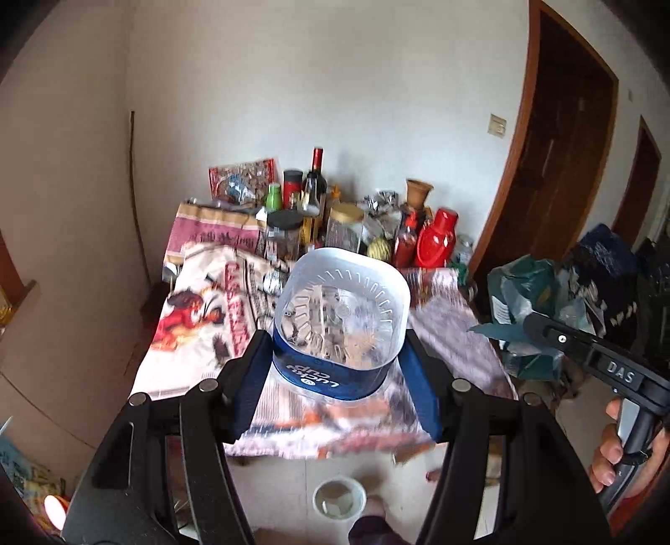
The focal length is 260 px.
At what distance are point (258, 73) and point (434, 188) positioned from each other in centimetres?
76.8

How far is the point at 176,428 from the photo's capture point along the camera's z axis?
2.31 inches

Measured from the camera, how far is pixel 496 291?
0.204 m

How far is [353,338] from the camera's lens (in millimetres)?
99

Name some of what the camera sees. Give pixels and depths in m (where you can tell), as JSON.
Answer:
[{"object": "newspaper-covered table", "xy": [201, 310], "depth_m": 0.505}, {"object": "white cup", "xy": [338, 496]}, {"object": "clear plastic cup", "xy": [341, 318]}]

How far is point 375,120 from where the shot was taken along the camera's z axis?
2.477 feet

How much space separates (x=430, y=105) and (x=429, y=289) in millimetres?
631

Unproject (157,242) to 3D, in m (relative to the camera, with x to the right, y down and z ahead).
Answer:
(-0.774, -0.120, 0.925)

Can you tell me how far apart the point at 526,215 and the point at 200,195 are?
6.543 ft

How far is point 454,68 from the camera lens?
62.0cm

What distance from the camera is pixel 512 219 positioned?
1.586 m

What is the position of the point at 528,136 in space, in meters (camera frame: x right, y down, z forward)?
(1.380, -0.957, 1.261)

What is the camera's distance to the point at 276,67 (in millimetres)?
619

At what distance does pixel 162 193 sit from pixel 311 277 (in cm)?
101.6

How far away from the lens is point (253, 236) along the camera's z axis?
0.660 m

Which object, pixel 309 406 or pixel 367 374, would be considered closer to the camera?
pixel 367 374

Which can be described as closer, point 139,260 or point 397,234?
point 397,234

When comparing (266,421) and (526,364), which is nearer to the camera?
(526,364)
